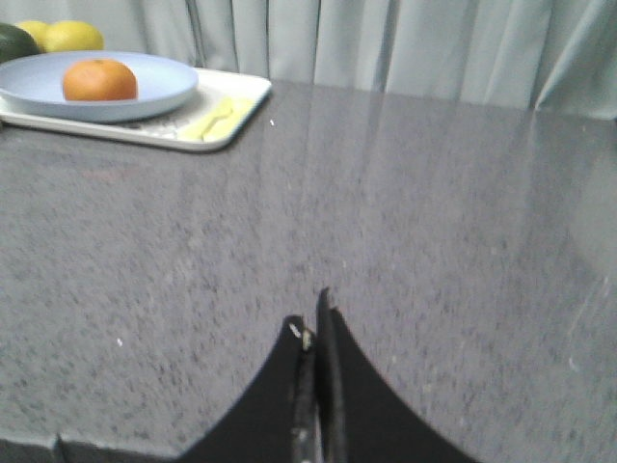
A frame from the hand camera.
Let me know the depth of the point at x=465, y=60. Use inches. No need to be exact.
28 in.

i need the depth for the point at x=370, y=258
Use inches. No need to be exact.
13 in.

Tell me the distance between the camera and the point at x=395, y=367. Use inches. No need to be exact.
10 in.

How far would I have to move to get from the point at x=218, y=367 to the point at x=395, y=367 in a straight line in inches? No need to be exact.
4 in.

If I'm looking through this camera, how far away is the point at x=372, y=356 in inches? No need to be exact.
10 in.

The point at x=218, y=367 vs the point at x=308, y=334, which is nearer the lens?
The point at x=308, y=334.

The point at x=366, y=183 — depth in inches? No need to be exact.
18 in.

